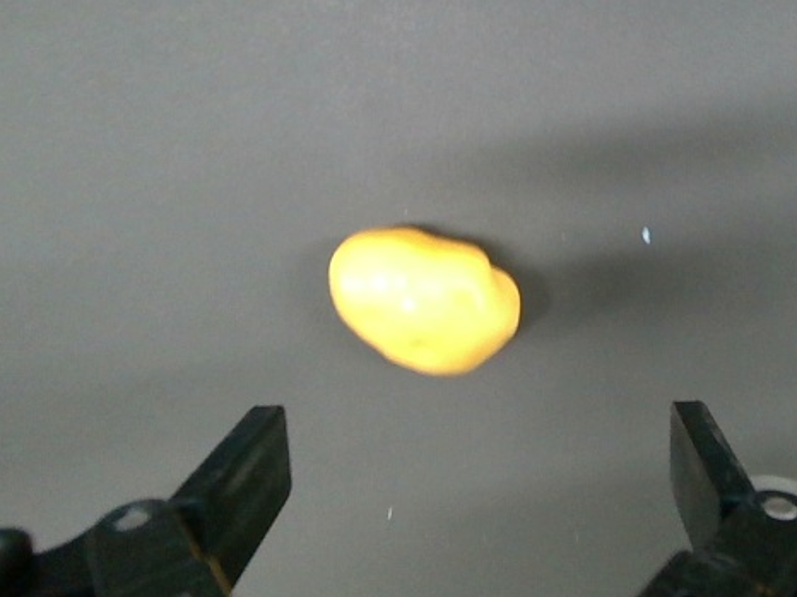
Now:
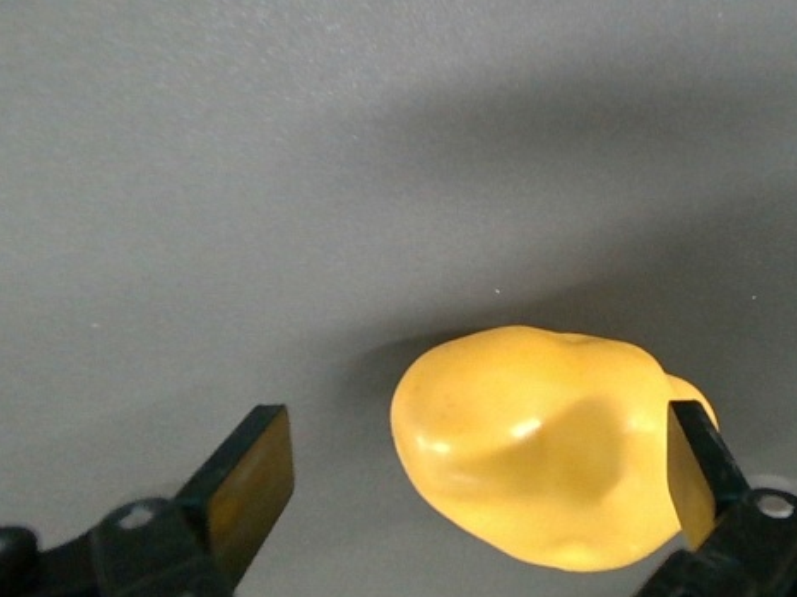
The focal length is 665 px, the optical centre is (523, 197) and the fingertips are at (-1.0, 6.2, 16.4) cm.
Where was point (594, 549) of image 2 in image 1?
[436, 355]
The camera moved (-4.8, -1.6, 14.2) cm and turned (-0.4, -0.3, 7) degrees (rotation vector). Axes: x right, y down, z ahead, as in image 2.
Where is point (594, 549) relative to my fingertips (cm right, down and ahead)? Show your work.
In image 1: (436, 355)
Lens distortion: small
Corrected for the turn = (436, 355) rotated by (0.4, 0.3, -7) degrees = (459, 359)
Shift in y = 359 - 549 = -190 px
Pixels from centre = 359 - 197 = 162 px
Depth = (focal length · move down - pixels from centre · move ahead) / shift = (665 · (-1.6) - 162 · 14.2) / (-190) = (-1064 - 2300.4) / (-190) = -3364.4 / (-190) = 17.7 cm
Right of the camera = (x - centre x) · depth / focal length = (594 - 523) · 17.7 / 665 = 1.9 cm
Down from the camera = (y - centre y) · depth / focal length = (549 - 197) · 17.7 / 665 = 9.4 cm
Offset = (right, down, depth) - fingertips = (1.9, 9.4, 17.7) - (-1.0, 6.2, 16.4) = (2.9, 3.2, 1.3) cm
Between the fingers? no
